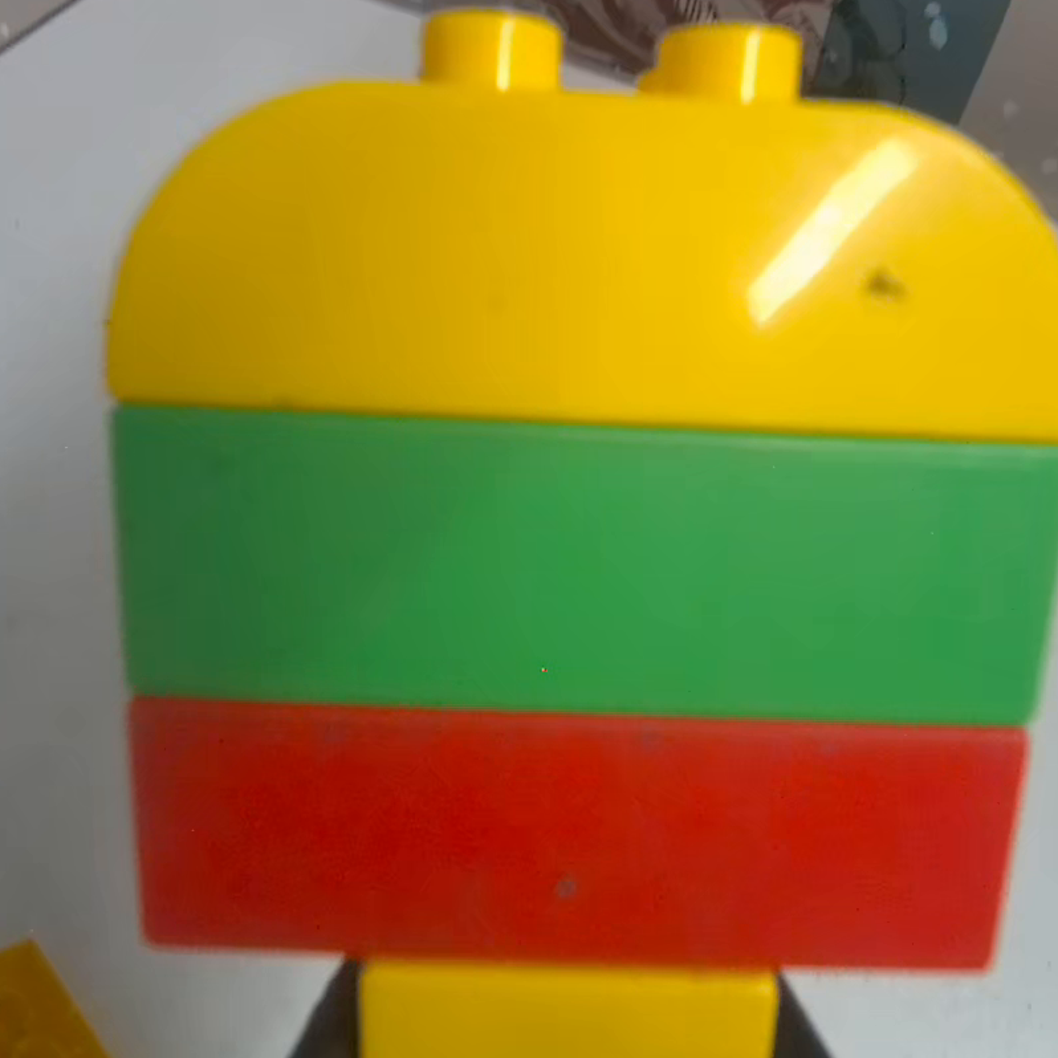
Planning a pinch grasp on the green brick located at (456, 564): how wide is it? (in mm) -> Approx. 19 millimetres.
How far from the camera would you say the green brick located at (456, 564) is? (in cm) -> Approx. 6.4 centimetres.
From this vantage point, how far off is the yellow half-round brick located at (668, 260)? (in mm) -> Approx. 61 millimetres.
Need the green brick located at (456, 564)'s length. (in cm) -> Approx. 6.6 centimetres.
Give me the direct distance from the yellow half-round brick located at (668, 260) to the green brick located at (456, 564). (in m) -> Approx. 0.025 metres.
